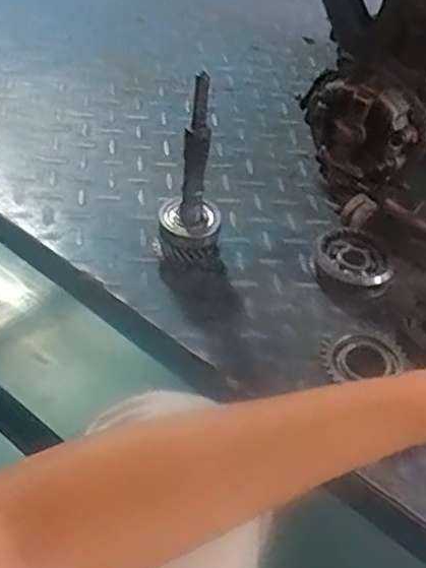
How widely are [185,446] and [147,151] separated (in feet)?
1.46

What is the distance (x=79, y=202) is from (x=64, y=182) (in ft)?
0.15

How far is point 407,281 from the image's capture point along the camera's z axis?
0.60 metres

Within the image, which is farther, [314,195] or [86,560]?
[314,195]

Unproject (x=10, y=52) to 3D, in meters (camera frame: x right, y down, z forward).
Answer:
(-0.259, -0.298, 0.880)

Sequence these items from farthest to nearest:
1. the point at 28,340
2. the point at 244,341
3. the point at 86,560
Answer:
the point at 28,340
the point at 244,341
the point at 86,560

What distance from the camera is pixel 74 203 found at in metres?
0.66

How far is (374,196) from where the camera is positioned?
25.63 inches

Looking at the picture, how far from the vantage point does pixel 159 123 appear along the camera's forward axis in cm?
76.4

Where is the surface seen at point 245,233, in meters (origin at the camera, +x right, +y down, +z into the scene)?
(0.030, -0.048, 0.640)

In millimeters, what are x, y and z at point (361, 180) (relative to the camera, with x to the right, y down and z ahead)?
(140, -98, 643)

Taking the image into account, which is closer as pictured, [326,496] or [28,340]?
[326,496]

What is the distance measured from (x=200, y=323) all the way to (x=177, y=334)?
23mm

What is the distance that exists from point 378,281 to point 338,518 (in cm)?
29.0

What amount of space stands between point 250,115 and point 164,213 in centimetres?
25.6

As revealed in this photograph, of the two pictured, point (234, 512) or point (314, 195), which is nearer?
point (234, 512)

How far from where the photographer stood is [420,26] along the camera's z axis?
656 mm

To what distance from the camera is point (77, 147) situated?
2.418 ft

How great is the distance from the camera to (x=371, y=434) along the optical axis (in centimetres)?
37.0

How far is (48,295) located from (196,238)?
1.17m

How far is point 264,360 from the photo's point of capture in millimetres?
536

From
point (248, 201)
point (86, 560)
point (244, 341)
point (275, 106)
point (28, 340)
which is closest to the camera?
point (86, 560)

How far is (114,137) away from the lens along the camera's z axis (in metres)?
0.75
